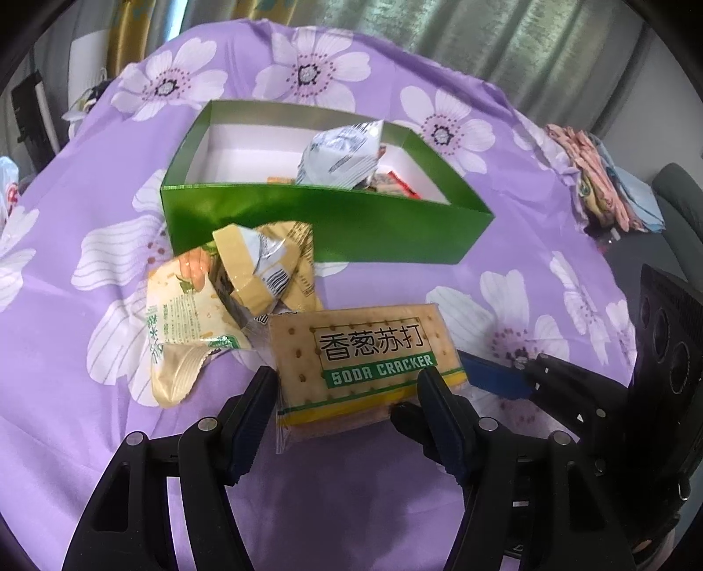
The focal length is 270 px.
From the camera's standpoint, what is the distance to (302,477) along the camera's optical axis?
118 millimetres

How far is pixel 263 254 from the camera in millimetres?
141

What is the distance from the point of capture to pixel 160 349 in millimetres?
111

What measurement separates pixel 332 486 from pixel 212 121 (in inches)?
14.25

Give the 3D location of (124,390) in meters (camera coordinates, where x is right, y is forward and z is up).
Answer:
(-0.129, 0.109, -0.052)

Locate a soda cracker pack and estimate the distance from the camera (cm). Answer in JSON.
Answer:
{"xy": [368, 356], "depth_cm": 12.4}

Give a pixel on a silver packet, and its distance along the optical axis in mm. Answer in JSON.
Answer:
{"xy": [342, 154], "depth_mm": 153}

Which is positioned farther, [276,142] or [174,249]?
[276,142]

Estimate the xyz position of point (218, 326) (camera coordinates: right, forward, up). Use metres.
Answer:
(-0.063, 0.119, -0.013)

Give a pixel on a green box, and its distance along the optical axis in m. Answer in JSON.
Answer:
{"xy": [325, 229], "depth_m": 0.183}

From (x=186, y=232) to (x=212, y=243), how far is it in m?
0.03

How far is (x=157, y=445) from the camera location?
0.06 m

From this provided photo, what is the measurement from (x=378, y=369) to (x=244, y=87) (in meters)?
0.56

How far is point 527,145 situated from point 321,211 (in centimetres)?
60.4

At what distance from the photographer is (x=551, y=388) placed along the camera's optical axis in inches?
4.58

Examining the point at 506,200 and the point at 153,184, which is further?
the point at 506,200

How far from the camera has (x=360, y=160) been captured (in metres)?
0.15

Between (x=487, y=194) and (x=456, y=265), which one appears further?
(x=487, y=194)

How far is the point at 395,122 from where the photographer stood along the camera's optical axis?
447 millimetres

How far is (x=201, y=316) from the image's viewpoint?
120 millimetres
